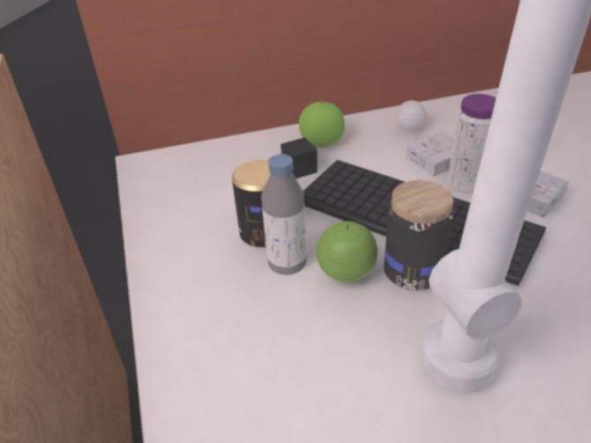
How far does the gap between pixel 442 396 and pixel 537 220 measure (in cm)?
36.5

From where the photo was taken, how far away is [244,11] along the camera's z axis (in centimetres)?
116.5

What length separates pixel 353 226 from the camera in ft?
2.376

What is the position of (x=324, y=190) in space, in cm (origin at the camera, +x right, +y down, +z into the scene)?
(4.6, -5.0, 88.8)

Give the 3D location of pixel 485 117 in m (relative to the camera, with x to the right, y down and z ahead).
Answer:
(0.278, -0.153, 0.804)

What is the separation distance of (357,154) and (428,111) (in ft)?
0.723

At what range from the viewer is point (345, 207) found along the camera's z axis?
2.804 ft

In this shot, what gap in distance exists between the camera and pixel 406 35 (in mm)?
1306

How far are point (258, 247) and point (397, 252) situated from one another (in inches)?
8.38

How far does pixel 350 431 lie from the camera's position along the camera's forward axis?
22.85 inches

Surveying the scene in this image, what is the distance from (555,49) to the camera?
1.252ft

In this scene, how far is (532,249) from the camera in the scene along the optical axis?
0.764 metres

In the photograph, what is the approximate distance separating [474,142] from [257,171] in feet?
1.092

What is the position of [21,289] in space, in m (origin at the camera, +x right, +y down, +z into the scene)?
(-0.339, 0.085, 0.703)

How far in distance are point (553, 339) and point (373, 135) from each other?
52.0 centimetres

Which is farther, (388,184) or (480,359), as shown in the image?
(388,184)

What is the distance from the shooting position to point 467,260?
0.519m

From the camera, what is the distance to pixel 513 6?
1.342 m

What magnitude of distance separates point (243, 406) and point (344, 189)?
0.400m
